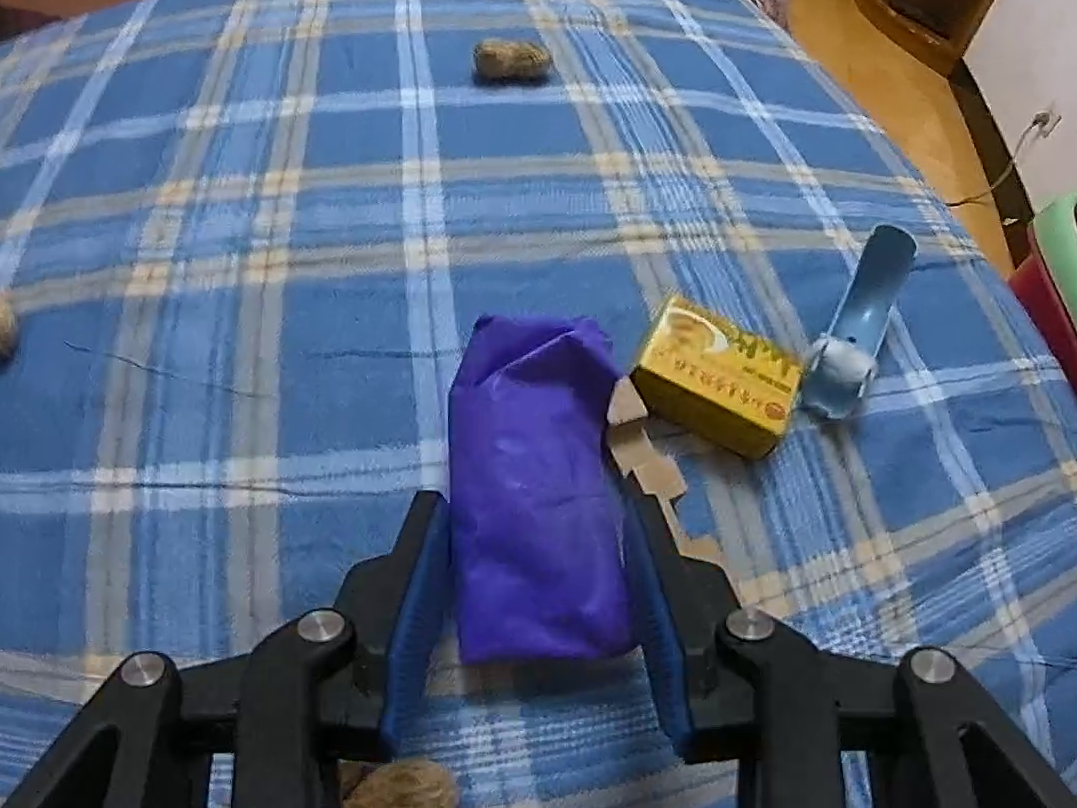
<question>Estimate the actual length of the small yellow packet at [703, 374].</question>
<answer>Somewhere around 41 mm.</answer>
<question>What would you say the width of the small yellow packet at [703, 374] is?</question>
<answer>roughly 29 mm</answer>
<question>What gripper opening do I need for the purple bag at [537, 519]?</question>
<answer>Around 33 mm, I'd say.</answer>
